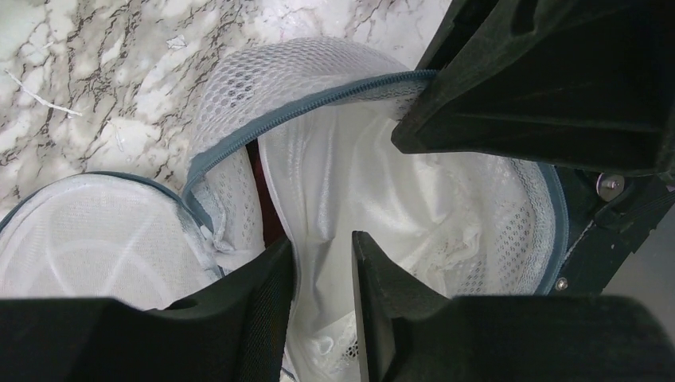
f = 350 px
1. Depth to the spot at (607, 154), please. Reply in plain English.
The spot at (607, 154) appears at a camera distance of 3.8 in.
2. Depth estimate for the spot at (38, 147), please. Reply in plain English.
Seen from the camera, the spot at (38, 147) lies at a depth of 8.0 in.
3. Is it more than 2 in from the camera to the spot at (445, 137)?
Yes
4. So how far away from us is the spot at (487, 225) in this picture? Reply in plain English.
Measured from the camera, the spot at (487, 225) is 6.3 in away.
5. I need to know: is the spot at (481, 137) nearer the camera than the spot at (541, 333) is?
No
